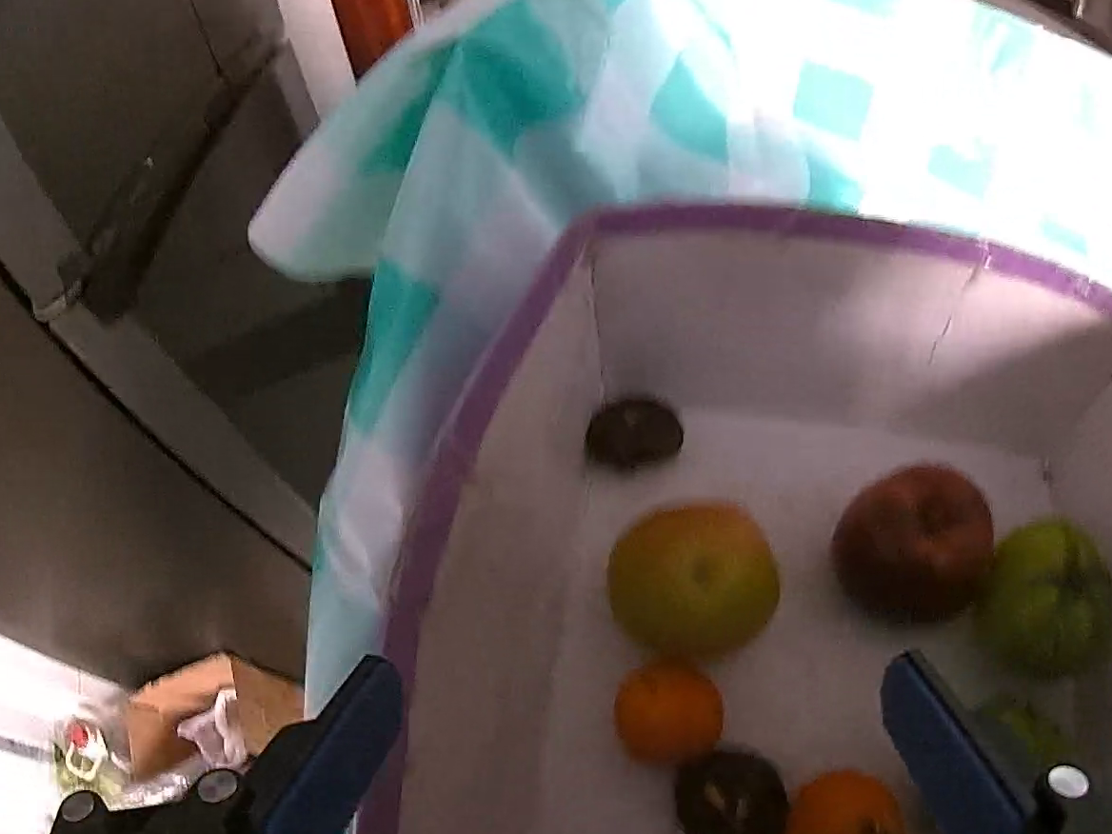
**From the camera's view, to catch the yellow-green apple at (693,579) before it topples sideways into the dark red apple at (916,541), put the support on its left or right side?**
right

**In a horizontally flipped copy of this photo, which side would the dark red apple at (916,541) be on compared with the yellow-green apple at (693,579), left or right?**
left

